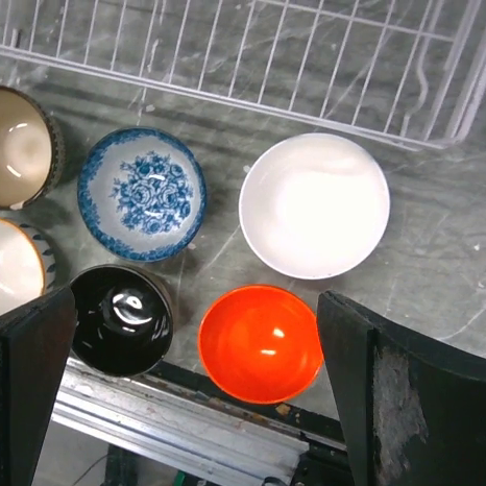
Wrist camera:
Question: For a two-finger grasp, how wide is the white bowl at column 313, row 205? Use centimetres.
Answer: Around 11.8 centimetres.

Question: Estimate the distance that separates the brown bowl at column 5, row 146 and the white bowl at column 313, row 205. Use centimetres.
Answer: Around 31.7 centimetres.

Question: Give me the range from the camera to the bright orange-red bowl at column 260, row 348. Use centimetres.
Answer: Around 39.9 centimetres.

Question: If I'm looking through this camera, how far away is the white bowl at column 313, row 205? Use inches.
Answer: Around 14.7 inches.

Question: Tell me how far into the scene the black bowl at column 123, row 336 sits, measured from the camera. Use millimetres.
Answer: Around 424 millimetres.

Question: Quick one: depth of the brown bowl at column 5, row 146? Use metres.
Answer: Around 0.422 metres.

